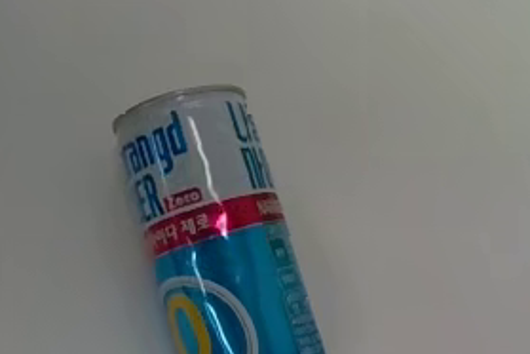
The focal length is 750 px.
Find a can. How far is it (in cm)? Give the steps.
Position in the image: (227, 273)
Opposite edges: (158, 291), (293, 252)
Size in pixels = sqrt((293 - 158)**2 + (291 - 252)**2) = 141 px
Physical size ~ 5.0 cm
Distance = focal length * physical size / size in pixels = 750 * 5.0 / 141 = 26.6 cm
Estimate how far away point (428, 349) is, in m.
0.346
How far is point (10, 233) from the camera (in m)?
0.276
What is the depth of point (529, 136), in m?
0.400
